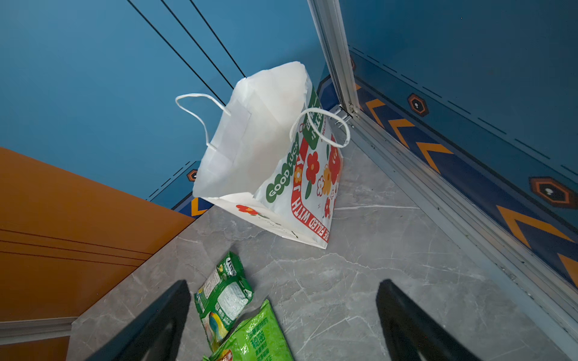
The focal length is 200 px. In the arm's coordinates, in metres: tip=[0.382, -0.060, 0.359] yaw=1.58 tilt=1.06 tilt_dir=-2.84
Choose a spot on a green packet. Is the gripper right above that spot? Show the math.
Green packet: at (223, 296)
Spot straight below the gripper: (369, 295)
Offset right in the picture ≈ -0.300 m
Offset up in the picture ≈ 0.003 m
Picture right, in the arm's axes = (cos(yaw), sin(yaw)) = (cos(1.58), sin(1.58)) = (-0.009, 1.000)
Picture up, in the arm's axes = (-sin(yaw), cos(yaw)) = (-1.000, -0.009)
Move = offset right · picture right + offset up · picture up = -0.300 · (-0.009, 1.000) + 0.003 · (-1.000, -0.009) = (0.000, -0.300) m
Goal = tip + move = (0.382, -0.060) + (0.000, -0.300) = (0.382, -0.360) m
Length of the move = √(0.000² + (-0.300)²) = 0.300 m
Lined up (within 0.02 m)? 0.300 ≥ 0.02, so no
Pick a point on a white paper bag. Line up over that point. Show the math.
White paper bag: at (247, 164)
Spot straight below the gripper: (369, 295)
Offset right in the picture ≈ -0.152 m
Offset up in the picture ≈ 0.202 m
Picture right, in the arm's axes = (cos(yaw), sin(yaw)) = (cos(1.58), sin(1.58)) = (-0.009, 1.000)
Picture up, in the arm's axes = (-sin(yaw), cos(yaw)) = (-1.000, -0.009)
Move = offset right · picture right + offset up · picture up = -0.152 · (-0.009, 1.000) + 0.202 · (-1.000, -0.009) = (-0.201, -0.154) m
Goal = tip + move = (0.382, -0.060) + (-0.201, -0.154) = (0.181, -0.214) m
Length of the move = √((-0.201)² + (-0.154)²) = 0.253 m
Lined up before moving (within 0.02 m)? 0.253 ≥ 0.02, so no
